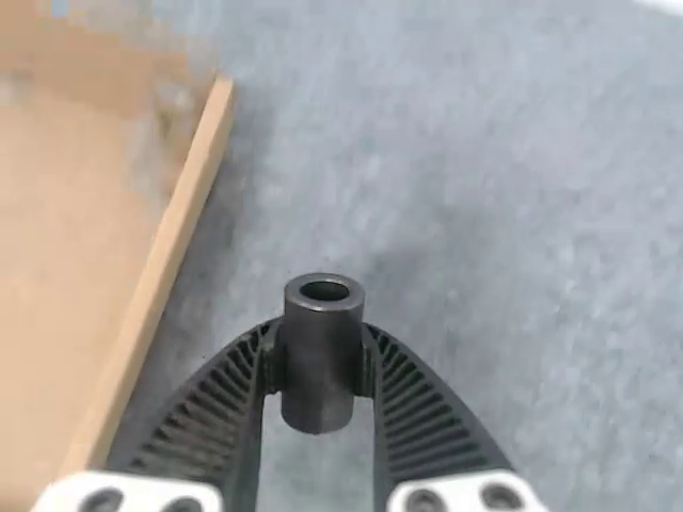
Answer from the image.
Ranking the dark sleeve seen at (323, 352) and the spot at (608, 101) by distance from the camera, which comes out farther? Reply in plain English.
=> Of the dark sleeve seen at (323, 352) and the spot at (608, 101), the more remote from the camera is the spot at (608, 101).
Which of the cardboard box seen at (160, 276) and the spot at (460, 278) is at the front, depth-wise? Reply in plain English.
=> When the cardboard box seen at (160, 276) and the spot at (460, 278) are compared by distance to the camera, the closer is the cardboard box seen at (160, 276).
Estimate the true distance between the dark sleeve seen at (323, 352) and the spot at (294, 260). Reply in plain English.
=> The direct distance between the dark sleeve seen at (323, 352) and the spot at (294, 260) works out to 8.8 centimeters.
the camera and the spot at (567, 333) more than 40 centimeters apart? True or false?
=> False.
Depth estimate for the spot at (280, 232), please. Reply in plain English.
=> The distance from the camera to the spot at (280, 232) is 19.8 centimeters.
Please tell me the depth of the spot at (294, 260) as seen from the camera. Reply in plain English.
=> From where the picture was taken, the spot at (294, 260) is about 19.6 centimeters away.
